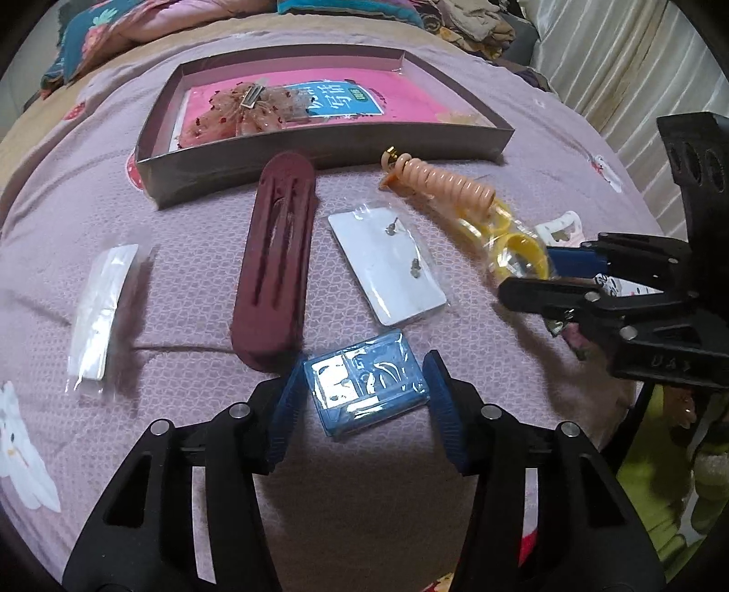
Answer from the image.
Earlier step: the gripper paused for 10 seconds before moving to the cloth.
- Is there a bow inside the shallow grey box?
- Yes, a sheer pinkish bow is in it.
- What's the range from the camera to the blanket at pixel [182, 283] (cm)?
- Somewhere near 11.8 cm.
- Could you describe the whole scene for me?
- A black gripper is reaching over a pale, textured cloth, with a small shiny blue box between its fingers. Around it lie a dark red slotted object, small items in clear packets, a peach-coloured spiral and a shallow grey box with a pink inside holding a sheer bow. Another black gripper shows at the right, with bunched fabrics and a pale curtain in the background.
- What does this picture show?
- It shows a black gripper around a small blue box on a cloth-covered surface, with hair accessories and other small items nearby.
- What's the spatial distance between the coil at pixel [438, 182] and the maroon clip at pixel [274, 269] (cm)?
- roughly 9.8 cm
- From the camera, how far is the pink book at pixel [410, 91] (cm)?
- It's roughly 27.8 cm from the lens.
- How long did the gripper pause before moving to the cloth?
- 10 seconds
